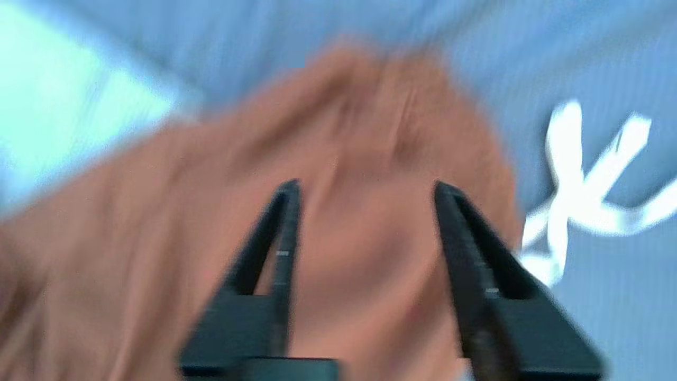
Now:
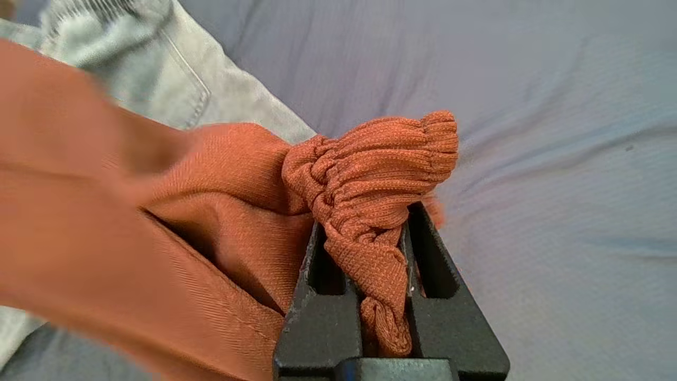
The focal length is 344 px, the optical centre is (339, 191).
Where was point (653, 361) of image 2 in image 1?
out of view
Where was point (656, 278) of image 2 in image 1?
out of view
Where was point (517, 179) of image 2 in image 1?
[532, 69]
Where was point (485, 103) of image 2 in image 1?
out of view
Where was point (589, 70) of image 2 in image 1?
out of view
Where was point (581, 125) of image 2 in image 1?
out of view
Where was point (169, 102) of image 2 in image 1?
out of view
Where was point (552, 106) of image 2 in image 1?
out of view
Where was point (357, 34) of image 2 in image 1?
out of view
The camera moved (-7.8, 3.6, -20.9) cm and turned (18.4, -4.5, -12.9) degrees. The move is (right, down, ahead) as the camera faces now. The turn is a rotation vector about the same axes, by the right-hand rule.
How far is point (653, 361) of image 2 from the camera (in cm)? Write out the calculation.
Same point in image 1: out of view, so can't triangulate
Estimated depth ≈ 35.4 cm
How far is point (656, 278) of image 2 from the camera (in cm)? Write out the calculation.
Same point in image 1: out of view, so can't triangulate
Estimated depth ≈ 37.1 cm
